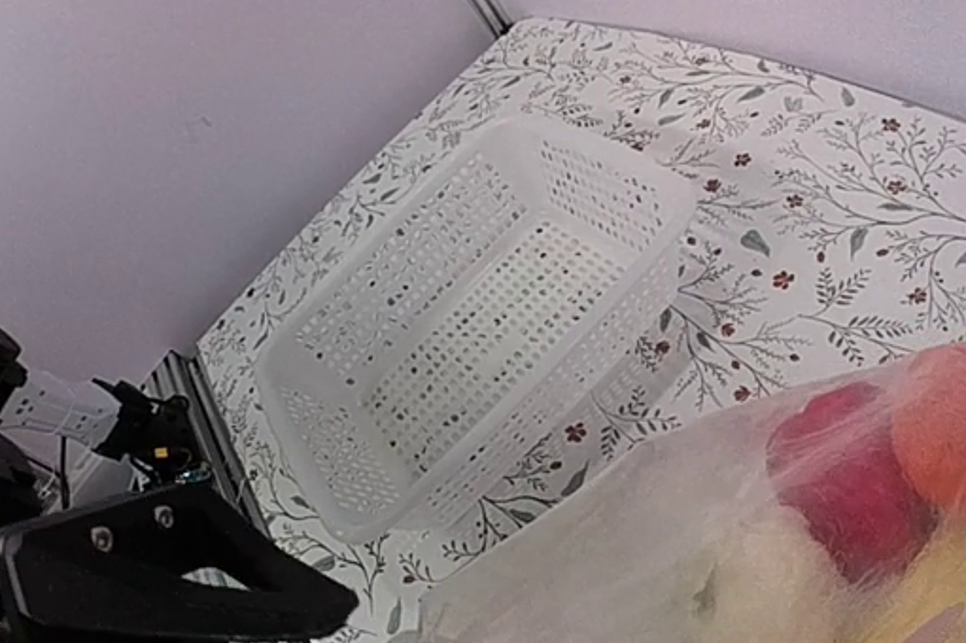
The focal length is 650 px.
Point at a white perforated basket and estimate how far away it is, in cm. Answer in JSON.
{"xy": [494, 303], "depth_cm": 59.8}
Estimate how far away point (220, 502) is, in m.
0.168
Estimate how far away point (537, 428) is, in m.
0.463
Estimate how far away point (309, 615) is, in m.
0.118
